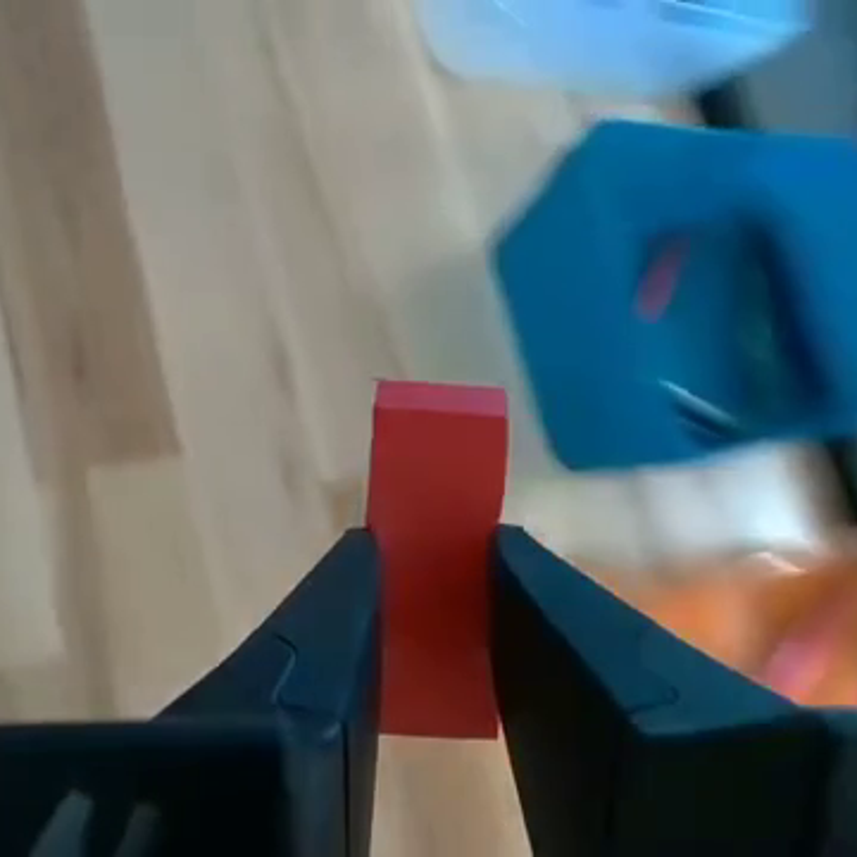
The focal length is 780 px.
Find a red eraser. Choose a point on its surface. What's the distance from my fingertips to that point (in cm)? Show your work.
Where the fingertips would meet: at (441, 563), depth ≈ 10.9 cm
Red eraser: at (436, 553), depth ≈ 10.2 cm
Forward = object depth - fingertip depth = 10.2 - 10.9 = -0.7 cm
Right of the fingertips ≈ -0.1 cm
Down from the fingertips ≈ -0.3 cm
Distance = √(forward² + right² + down²) = √((-0.7)² + (-0.1)² + (-0.3)²) = 0.8 cm
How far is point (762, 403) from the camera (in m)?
0.378
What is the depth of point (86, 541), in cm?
22.1
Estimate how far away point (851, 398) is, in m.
0.367
